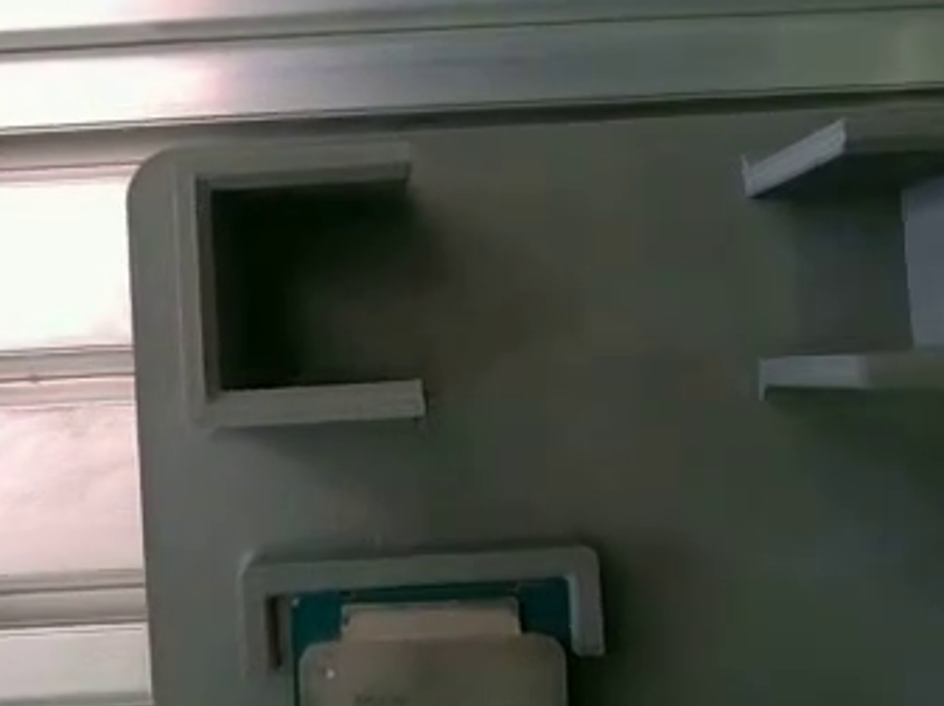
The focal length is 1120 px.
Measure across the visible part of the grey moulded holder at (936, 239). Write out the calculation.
Physical size ~ 3.6 cm
Edge pixels: (906, 130), (927, 387)
Size in pixels = sqrt((927 - 906)**2 + (387 - 130)**2) = 258 px
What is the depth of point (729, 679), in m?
0.19
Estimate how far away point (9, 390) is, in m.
0.20
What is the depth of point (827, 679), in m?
0.19
